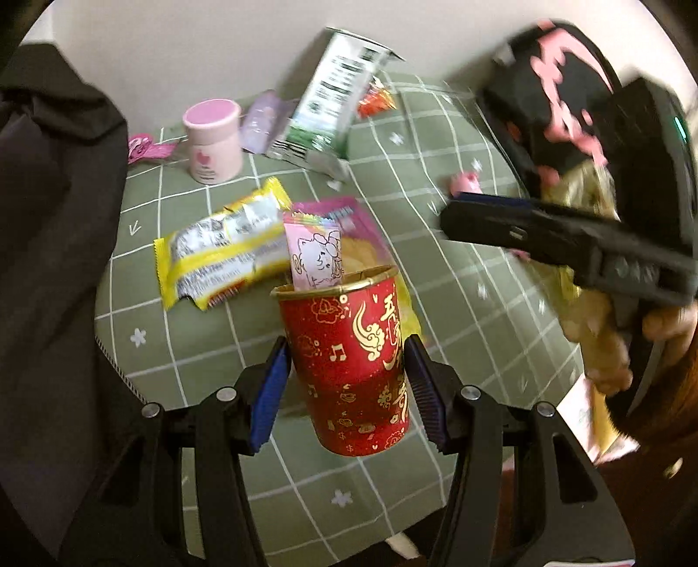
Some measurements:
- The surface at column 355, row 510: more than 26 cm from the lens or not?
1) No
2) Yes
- 1)
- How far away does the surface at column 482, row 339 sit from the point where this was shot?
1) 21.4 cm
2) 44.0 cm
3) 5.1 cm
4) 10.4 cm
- 1)
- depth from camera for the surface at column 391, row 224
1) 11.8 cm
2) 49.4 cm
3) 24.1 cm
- 3)
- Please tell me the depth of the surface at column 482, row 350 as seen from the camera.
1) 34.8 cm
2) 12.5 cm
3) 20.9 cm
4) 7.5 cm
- 3)
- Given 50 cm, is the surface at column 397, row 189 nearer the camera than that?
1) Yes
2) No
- 1)
